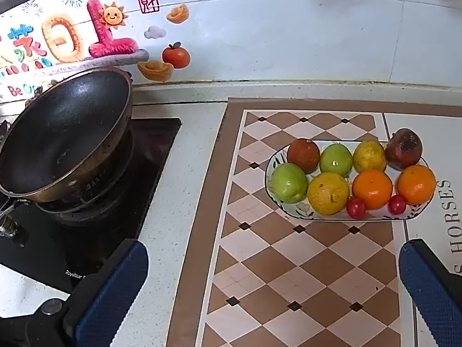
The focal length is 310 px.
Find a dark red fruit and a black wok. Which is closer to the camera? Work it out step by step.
Dark red fruit: pixel (404, 148), depth ≈ 45.1 cm
Black wok: pixel (67, 134), depth ≈ 53.0 cm
Compare the depths: 45.1 < 53.0
Answer: dark red fruit
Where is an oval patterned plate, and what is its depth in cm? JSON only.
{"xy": [420, 210], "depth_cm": 42.4}
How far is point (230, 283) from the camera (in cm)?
40.2
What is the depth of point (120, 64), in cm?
62.0
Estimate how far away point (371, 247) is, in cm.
42.3
